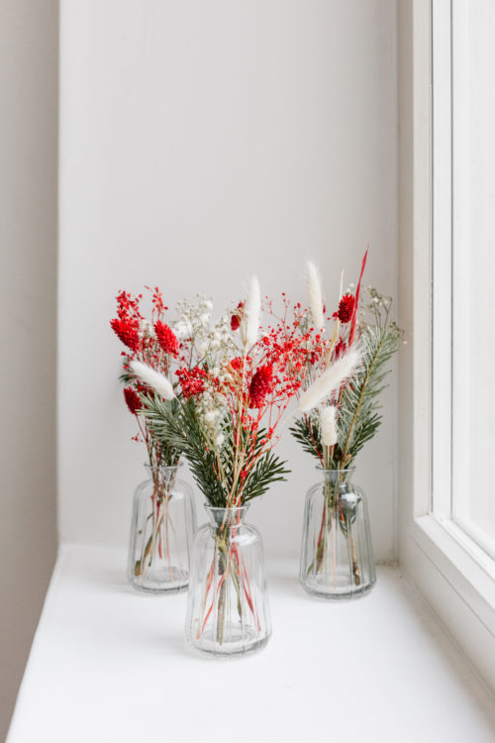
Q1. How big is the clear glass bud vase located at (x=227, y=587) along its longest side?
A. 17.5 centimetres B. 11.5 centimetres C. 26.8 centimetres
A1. B

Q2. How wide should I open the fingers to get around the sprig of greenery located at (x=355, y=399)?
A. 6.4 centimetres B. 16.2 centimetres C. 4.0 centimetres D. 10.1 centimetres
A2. C

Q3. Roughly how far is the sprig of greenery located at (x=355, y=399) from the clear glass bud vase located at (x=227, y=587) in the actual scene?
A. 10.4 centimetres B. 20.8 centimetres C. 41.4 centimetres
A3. B

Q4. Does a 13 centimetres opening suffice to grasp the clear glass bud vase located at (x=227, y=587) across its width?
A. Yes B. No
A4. A

